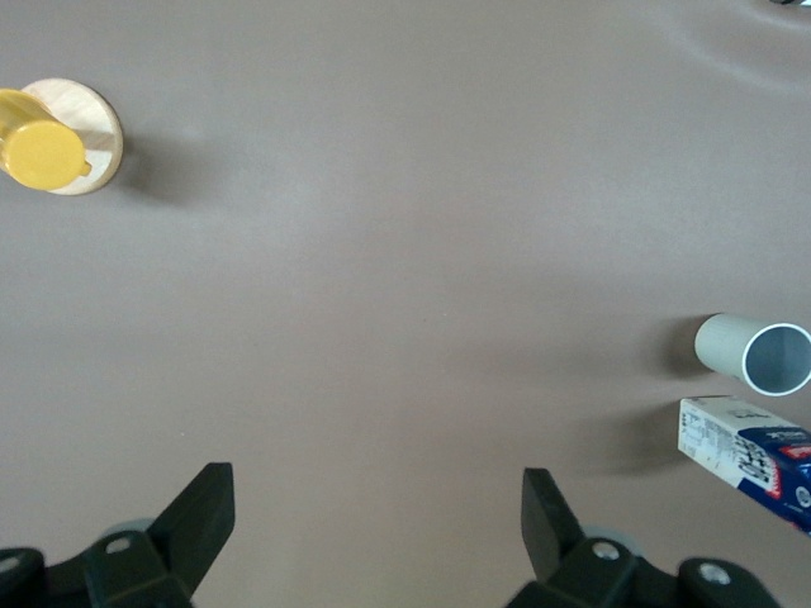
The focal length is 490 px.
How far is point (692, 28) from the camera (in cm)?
57.6
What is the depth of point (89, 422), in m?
0.627
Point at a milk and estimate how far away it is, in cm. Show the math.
Location: (748, 457)
Endpoints: (733, 487), (778, 417)
Span in pixels = √((778 − 733)² + (487 − 417)²) = 83 px
Real span ≈ 9.6 cm
Depth = focal length × real span / span in pixels = 490 × 9.6 / 83 = 56.7 cm
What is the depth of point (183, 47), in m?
0.565
